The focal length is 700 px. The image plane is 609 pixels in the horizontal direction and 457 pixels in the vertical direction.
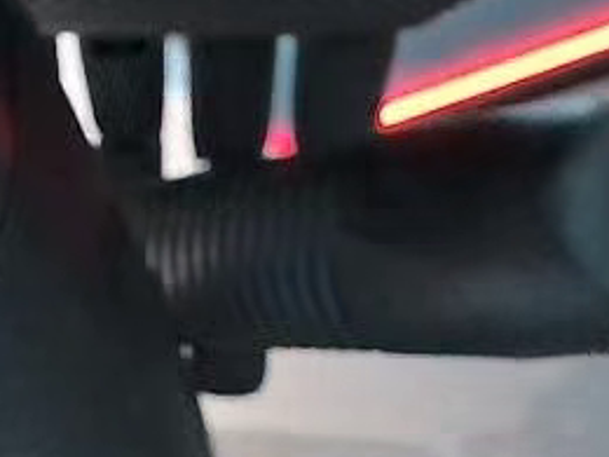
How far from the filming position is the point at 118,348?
0.074 metres

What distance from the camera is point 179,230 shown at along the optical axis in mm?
90

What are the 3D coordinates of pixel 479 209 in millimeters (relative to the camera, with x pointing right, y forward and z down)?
(18, 85, -2)

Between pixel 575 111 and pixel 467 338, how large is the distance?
2.9 cm

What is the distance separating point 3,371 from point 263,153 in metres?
0.077

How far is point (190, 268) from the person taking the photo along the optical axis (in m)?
0.089

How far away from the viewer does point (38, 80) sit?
62mm

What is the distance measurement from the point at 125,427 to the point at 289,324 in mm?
25

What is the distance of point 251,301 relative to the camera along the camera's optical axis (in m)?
0.089

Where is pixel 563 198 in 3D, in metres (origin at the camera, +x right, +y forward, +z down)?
(0.027, 0.086, -0.003)

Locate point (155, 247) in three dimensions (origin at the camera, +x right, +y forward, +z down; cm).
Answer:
(-1.9, 9.0, 0.2)

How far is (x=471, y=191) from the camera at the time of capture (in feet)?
0.280

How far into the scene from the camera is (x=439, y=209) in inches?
3.36

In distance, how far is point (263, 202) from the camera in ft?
0.296

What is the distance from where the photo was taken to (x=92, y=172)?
70 mm
